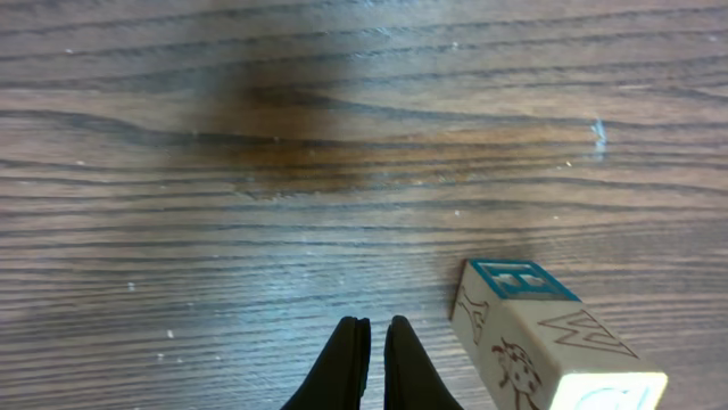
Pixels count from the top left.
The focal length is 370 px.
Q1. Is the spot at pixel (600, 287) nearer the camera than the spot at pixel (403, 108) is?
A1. No

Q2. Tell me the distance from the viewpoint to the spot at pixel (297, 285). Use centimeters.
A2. 13.5 centimeters

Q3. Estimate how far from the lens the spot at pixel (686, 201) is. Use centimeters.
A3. 14.9 centimeters

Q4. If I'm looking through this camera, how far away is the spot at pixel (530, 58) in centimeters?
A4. 11.9 centimeters

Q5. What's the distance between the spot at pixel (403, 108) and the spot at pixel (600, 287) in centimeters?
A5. 11.7 centimeters

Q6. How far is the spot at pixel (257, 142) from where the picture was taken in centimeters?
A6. 11.5 centimeters

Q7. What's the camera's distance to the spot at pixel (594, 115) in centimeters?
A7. 12.9 centimeters

